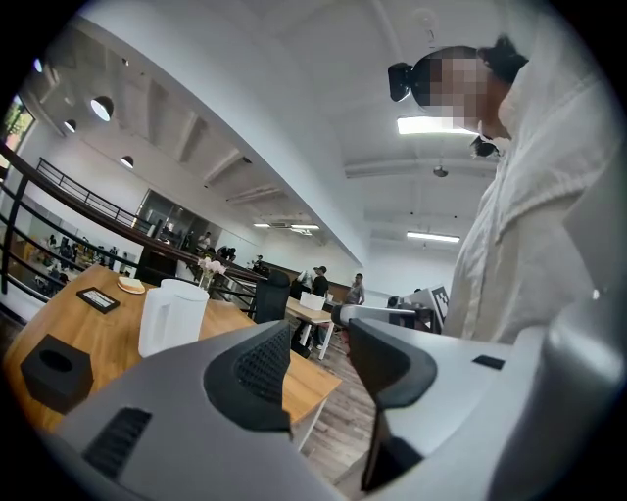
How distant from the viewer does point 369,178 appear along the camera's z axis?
2828 millimetres

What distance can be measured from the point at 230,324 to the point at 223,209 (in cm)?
660.3

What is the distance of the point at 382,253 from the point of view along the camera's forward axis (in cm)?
457.2

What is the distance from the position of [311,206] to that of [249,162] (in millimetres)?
1613

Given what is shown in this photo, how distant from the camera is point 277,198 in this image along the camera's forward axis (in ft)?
15.48

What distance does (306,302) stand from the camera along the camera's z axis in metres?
2.25

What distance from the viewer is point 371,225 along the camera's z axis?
4209 mm

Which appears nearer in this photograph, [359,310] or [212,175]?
[359,310]

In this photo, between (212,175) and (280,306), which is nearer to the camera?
(280,306)

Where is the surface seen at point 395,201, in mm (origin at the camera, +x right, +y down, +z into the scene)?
(1891, -1149, 3153)

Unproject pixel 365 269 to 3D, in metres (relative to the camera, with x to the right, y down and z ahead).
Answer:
(1.654, 0.655, 4.652)

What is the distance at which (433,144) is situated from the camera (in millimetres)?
1663

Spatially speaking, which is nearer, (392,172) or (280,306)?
(280,306)

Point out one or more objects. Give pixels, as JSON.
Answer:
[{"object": "kettle", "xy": [172, 316]}]

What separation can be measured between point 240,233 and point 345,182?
5618mm

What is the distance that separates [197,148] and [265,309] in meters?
5.25

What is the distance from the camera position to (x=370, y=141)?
214.6 centimetres

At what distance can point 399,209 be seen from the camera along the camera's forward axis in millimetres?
3369
